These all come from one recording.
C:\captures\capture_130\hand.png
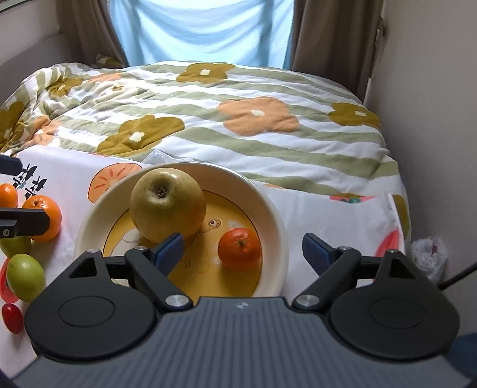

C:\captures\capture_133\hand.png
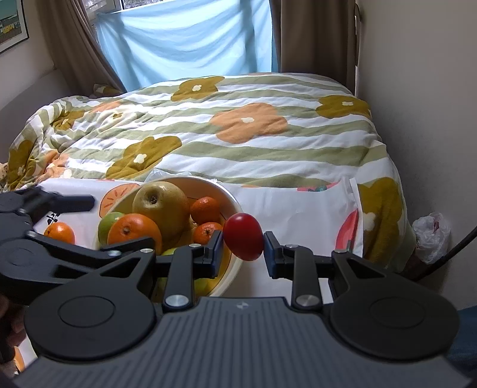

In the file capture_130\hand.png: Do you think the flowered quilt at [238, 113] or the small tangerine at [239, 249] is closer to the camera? The small tangerine.
